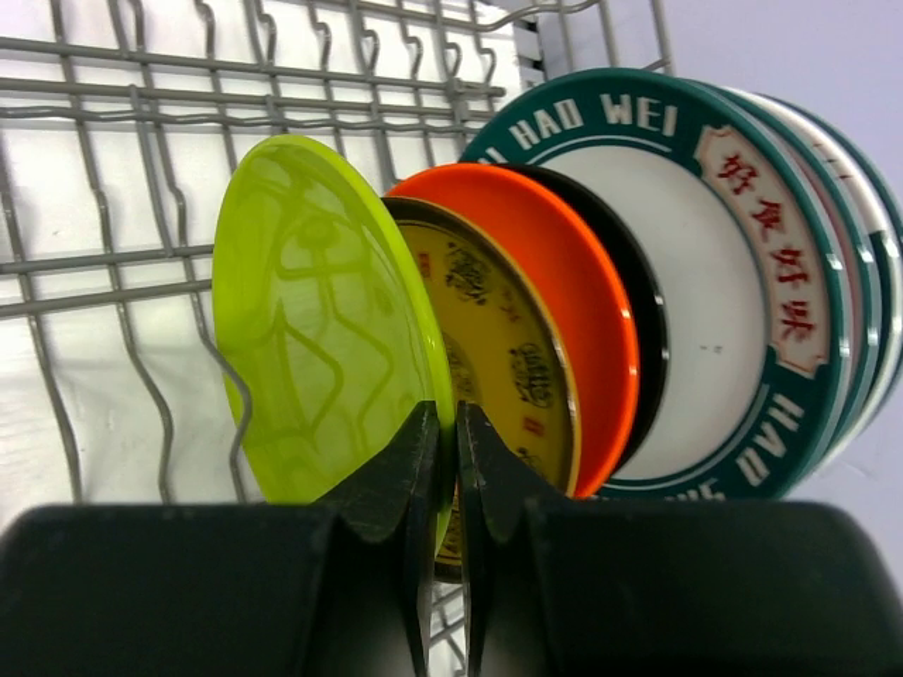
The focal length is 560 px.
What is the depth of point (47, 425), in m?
0.205
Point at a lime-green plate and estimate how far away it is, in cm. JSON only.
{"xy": [328, 330], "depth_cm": 19.6}
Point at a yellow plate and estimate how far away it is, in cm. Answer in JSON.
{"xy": [502, 346], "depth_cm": 19.2}
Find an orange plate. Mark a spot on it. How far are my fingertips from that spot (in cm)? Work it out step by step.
Where the fingertips would meet: pixel (446, 414), depth ≈ 14.9 cm
Orange plate: pixel (556, 250), depth ≈ 19.2 cm
Ahead = object depth - fingertip depth = 19.2 - 14.9 = 4.3 cm
Right of the fingertips ≈ 3.8 cm
Down from the fingertips ≈ -5.1 cm
Total distance = √(ahead² + right² + down²) = √(4.3² + 3.8² + (-5.1)²) = 7.7 cm
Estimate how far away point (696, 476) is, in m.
0.216
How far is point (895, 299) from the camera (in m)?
0.195
